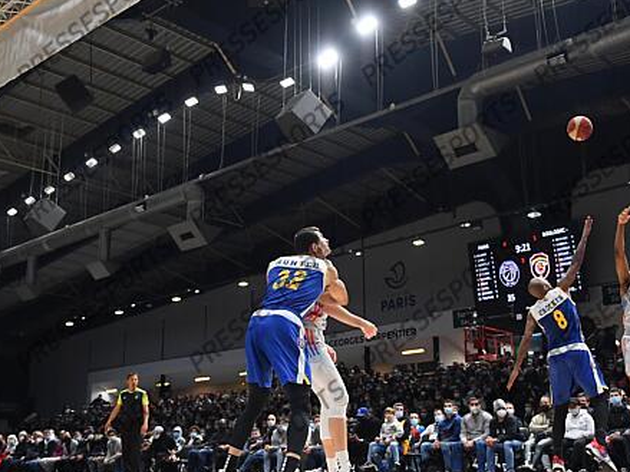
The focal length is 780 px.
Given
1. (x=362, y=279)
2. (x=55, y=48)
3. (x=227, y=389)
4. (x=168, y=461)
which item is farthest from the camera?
(x=227, y=389)

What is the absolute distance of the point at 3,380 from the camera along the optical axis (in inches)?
1434

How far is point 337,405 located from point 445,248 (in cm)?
1872

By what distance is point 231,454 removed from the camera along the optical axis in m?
4.75

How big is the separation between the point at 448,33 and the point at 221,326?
17.3m

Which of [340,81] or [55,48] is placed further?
[340,81]

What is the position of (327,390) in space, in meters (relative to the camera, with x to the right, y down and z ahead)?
(0.09, 1.05, 5.30)

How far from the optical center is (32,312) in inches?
1346

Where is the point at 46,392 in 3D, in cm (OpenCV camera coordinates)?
(-1235, 721, 3624)

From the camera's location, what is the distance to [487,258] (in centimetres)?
1772

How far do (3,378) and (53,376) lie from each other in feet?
8.12

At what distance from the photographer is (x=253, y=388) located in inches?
184

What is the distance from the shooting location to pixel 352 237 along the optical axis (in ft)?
83.7

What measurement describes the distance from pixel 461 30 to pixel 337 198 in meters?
9.57

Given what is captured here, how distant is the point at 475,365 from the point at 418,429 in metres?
6.70

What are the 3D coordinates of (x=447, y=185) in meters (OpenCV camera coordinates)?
(3.65, -1.38, 21.55)

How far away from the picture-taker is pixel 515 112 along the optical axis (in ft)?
53.4

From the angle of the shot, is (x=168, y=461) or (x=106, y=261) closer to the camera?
(x=168, y=461)

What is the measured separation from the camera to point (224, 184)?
19.3 meters

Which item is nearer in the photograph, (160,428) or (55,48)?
(55,48)

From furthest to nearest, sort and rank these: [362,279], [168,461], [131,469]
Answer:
[362,279], [168,461], [131,469]

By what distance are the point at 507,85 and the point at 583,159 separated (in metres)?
7.12

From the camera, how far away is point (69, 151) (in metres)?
19.1
